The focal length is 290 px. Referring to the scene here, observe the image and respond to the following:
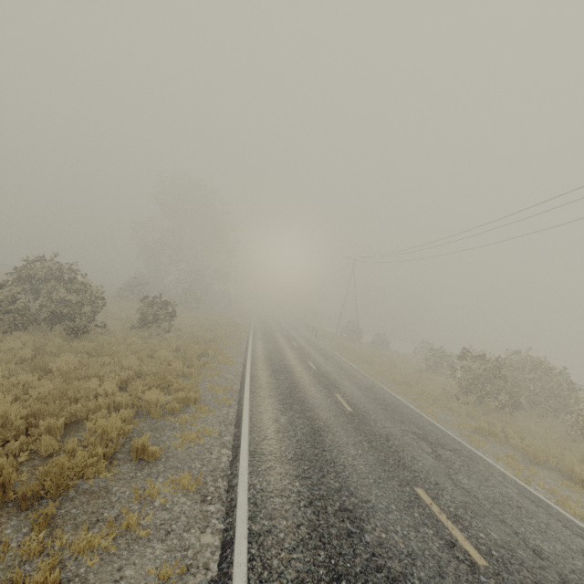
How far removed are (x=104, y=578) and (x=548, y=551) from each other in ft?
22.5

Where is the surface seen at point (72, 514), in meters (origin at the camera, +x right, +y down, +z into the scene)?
(-3.12, 3.16, 4.15)

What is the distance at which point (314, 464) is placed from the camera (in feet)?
20.6

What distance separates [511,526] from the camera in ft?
18.0

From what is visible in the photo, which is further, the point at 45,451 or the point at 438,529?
the point at 45,451

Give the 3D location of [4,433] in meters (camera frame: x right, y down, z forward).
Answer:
(-5.55, 2.74, 5.63)

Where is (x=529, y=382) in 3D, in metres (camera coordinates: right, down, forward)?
(13.15, 5.02, 16.16)

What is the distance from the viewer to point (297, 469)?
19.7 feet

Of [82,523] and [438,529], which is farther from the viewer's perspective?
[438,529]

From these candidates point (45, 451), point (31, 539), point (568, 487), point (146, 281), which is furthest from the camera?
point (146, 281)

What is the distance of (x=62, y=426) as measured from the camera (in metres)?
6.23

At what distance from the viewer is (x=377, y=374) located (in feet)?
63.9

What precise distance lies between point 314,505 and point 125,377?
7197 millimetres

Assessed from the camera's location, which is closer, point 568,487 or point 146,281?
point 568,487

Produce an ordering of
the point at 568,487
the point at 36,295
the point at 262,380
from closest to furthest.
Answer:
1. the point at 568,487
2. the point at 262,380
3. the point at 36,295

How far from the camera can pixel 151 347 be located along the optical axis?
13.2 m

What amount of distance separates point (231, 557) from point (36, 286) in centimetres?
1515

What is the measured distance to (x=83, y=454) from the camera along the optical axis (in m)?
5.16

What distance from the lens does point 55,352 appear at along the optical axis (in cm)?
1067

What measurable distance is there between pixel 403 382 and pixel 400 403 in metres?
6.08
